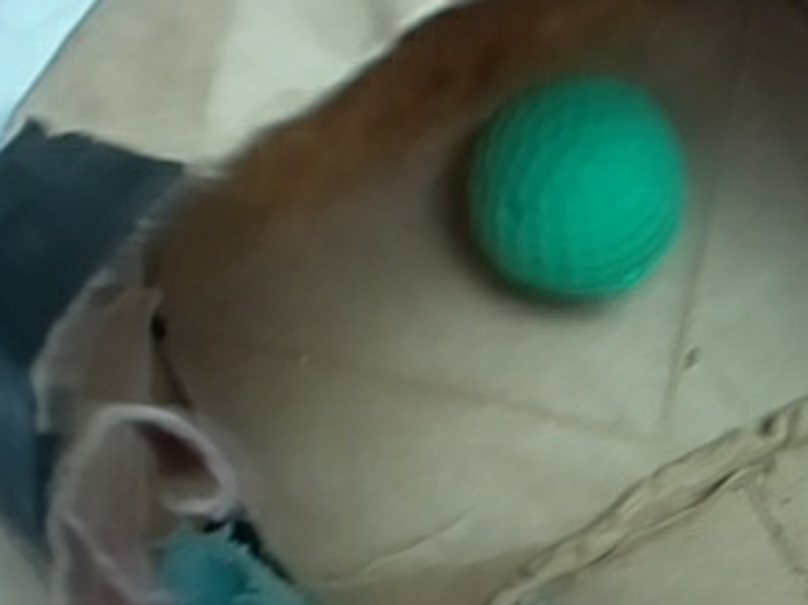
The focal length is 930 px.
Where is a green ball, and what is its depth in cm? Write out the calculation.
Pixel: (578, 160)
Opposite edges: (576, 79), (576, 299)
Apparent size = 299 − 79 = 220 px
Real size ≈ 4.0 cm
Distance = focal length × real size ÷ apparent size = 930 × 4.0 ÷ 220 = 16.9 cm
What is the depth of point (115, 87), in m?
0.070
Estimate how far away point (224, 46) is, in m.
0.068
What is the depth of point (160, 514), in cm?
16.1
